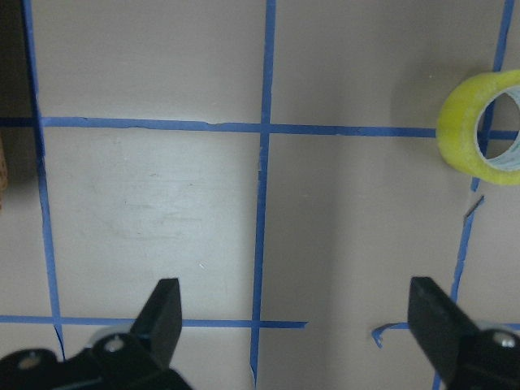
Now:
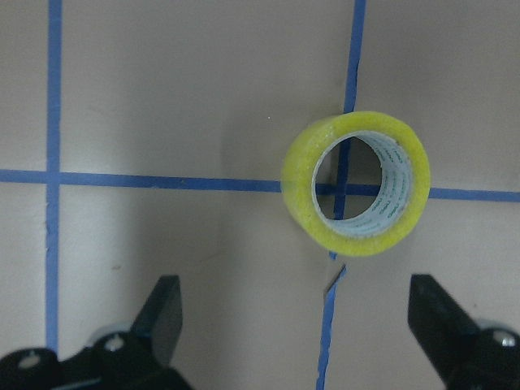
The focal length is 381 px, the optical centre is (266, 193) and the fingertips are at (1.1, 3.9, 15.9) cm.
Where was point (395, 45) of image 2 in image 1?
out of view
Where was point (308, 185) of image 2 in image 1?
[472, 130]
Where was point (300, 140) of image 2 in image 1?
[460, 94]
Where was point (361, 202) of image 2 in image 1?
[502, 145]
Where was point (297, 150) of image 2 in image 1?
[463, 102]
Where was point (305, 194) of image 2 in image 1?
[469, 137]
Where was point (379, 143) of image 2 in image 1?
out of view
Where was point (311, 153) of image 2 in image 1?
[477, 104]
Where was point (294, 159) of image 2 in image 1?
[458, 109]
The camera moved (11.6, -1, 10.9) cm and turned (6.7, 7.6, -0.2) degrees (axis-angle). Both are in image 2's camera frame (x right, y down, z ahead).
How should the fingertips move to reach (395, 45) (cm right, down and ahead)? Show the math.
In image 1: out of view, so can't triangulate
Depth ~ 33.0 cm
Right of the camera = (x - centre x) * depth / focal length = (395 - 266) * 33.0 / 381 = 11.2 cm
Down from the camera = (y - centre y) * depth / focal length = (45 - 193) * 33.0 / 381 = -12.8 cm
From the fingertips = (right, down, depth) - fingertips = (11.2, -12.8, 33.0) - (1.1, 3.9, 15.9) = (10.1, -16.7, 17.1) cm
Is that point where the fingertips would close? no
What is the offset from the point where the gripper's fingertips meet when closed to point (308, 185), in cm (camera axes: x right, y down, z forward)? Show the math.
In image 1: (472, 130)
Lens distortion: small
With the camera's turn undone = (472, 130) rotated by (-6.7, -7.6, 0.2) degrees = (409, 178)
Parallax in x = 409 - 308 = 101 px
Pixels from centre = 409 - 266 = 143 px
Depth = (focal length * move right - pixels from centre * move ahead) / parallax = (381 * 11.6 - 143 * 10.9) / 101 = (4419.6 - 1558.7) / 101 = 2860.9 / 101 = 28.3 cm
Right of the camera = (x - centre x) * depth / focal length = (308 - 266) * 28.3 / 381 = 3.1 cm
Down from the camera = (y - centre y) * depth / focal length = (185 - 193) * 28.3 / 381 = -0.6 cm
From the fingertips = (right, down, depth) - fingertips = (3.1, -0.6, 28.3) - (1.1, 3.9, 15.9) = (2.0, -4.5, 12.4) cm
Is that point where the fingertips would close? no
